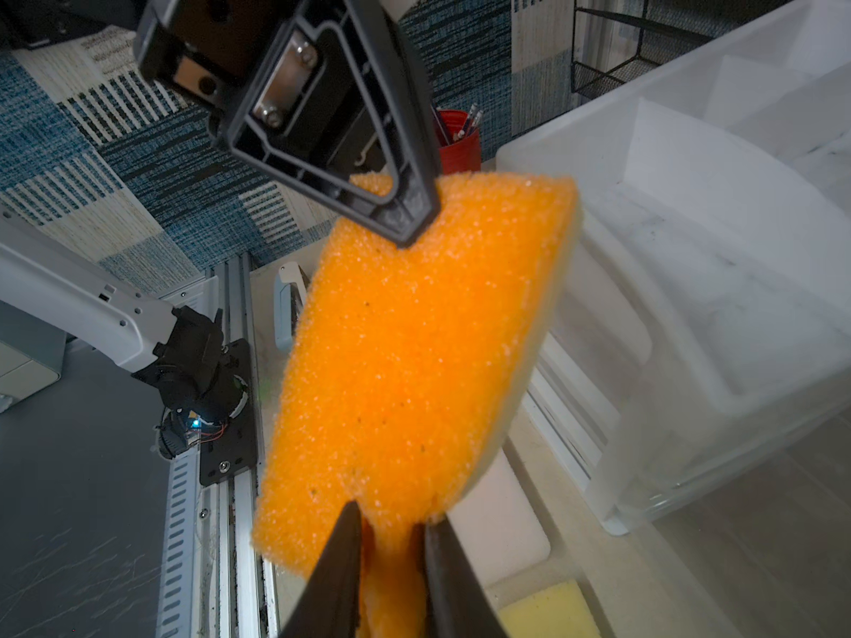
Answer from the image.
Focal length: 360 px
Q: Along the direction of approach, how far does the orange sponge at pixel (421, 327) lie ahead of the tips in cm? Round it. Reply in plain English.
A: The orange sponge at pixel (421, 327) is 3 cm ahead.
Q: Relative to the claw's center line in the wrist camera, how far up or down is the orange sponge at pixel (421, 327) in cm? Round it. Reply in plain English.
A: Shift 4 cm up to line up.
